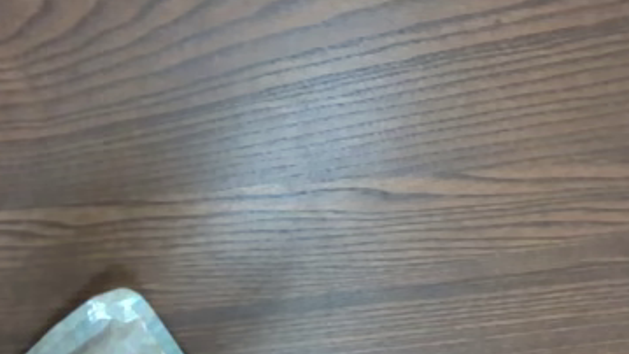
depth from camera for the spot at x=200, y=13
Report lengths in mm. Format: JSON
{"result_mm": 363}

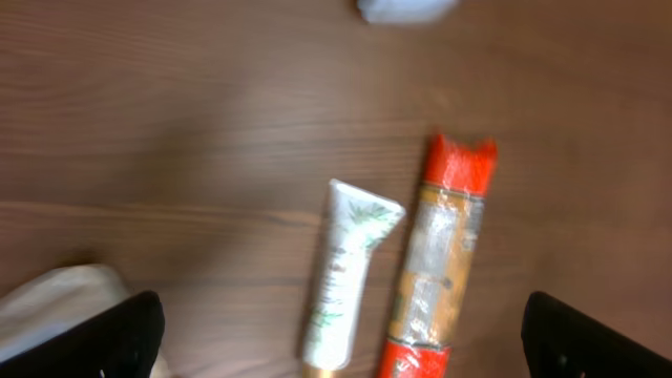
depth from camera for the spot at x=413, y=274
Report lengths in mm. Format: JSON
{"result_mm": 384}

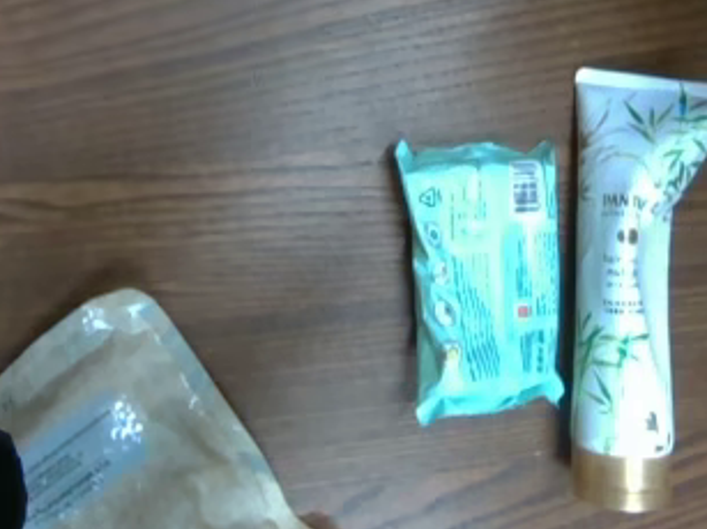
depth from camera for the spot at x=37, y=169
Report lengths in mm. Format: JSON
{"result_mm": 339}

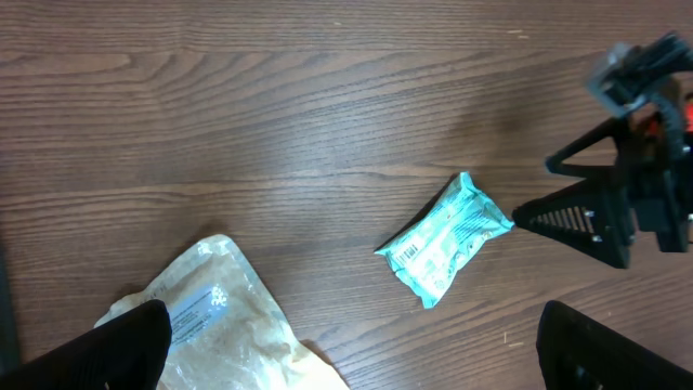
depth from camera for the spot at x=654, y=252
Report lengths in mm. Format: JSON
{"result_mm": 454}

